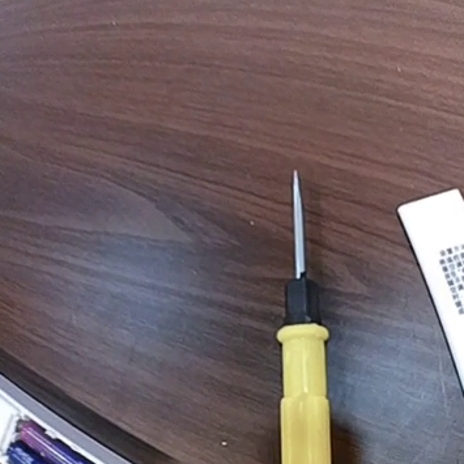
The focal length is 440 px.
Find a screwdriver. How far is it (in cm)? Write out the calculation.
Position in the image: (303, 408)
Endpoints: (283, 363), (325, 362)
Size in the image = √((325 - 283)² + (363 - 362)²) = 42 px
Actual size ≈ 1.5 cm
Distance = focal length × actual size / size in the image = 440 × 1.5 / 42 = 15.7 cm
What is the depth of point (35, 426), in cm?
16.5
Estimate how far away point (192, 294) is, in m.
0.189
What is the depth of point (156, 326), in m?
0.189
